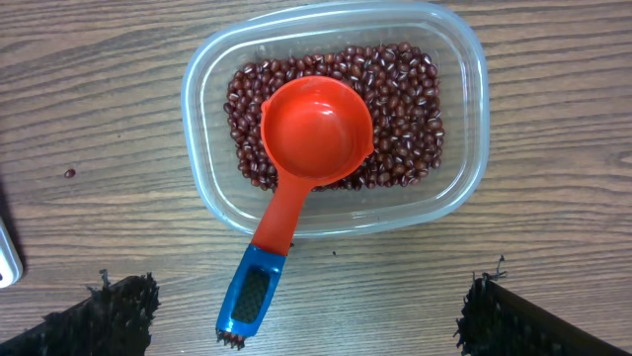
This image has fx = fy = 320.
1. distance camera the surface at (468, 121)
0.172 m
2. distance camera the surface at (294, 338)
0.271 m
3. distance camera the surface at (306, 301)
0.264 m
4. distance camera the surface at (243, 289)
0.165 m
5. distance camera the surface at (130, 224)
0.254 m
